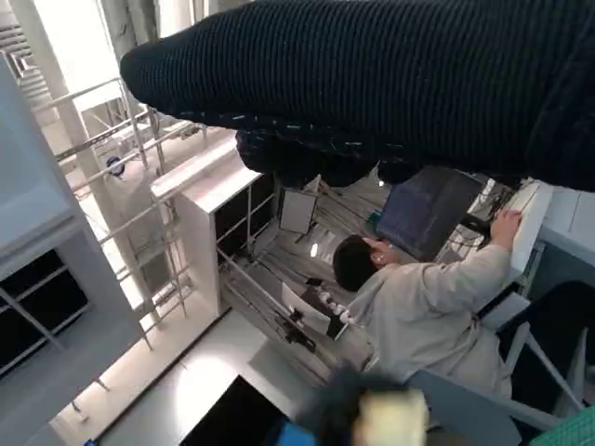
> depth from camera for the glove at (373, 85)
Answer in millimetres. No need to be exact. Say it as you would aloud.
Sixty-five millimetres.
> Tell me the distance from the camera to the spot at pixel (399, 321). Answer in millimetres. No need to be exact. Say it as you would aloud.
One thousand seventy-six millimetres.
> Can you tell if the spot at pixel (407, 15) is more than 40 millimetres away from the camera?
Yes.
